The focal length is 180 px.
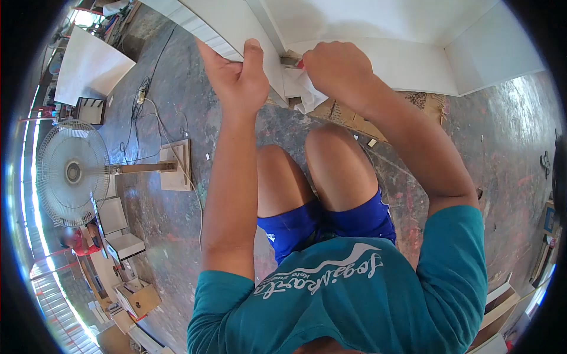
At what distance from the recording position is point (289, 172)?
470mm

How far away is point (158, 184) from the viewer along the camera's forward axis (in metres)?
1.110

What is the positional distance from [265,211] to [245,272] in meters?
0.203

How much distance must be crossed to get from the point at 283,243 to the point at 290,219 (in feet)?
0.254

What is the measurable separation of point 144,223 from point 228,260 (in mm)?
1602

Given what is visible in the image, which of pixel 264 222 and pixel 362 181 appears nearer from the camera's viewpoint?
pixel 362 181

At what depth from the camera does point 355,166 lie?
400mm

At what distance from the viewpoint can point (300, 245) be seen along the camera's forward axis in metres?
0.488

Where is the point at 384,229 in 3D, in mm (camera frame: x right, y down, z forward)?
(271, 139, 452)

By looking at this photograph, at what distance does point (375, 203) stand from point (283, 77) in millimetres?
390

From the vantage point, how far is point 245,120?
0.218 meters

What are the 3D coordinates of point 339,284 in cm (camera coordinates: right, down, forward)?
(7.6, 15.7, 23.6)

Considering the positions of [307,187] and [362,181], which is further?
[307,187]

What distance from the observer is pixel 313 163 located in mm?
436

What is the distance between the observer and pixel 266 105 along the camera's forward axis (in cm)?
81.8

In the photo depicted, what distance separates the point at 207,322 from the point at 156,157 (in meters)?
1.336

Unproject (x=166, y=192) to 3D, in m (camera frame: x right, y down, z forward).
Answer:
(-0.877, 0.084, 1.082)

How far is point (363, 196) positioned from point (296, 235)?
0.206m

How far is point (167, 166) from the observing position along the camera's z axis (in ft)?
3.124

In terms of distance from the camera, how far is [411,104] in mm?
188
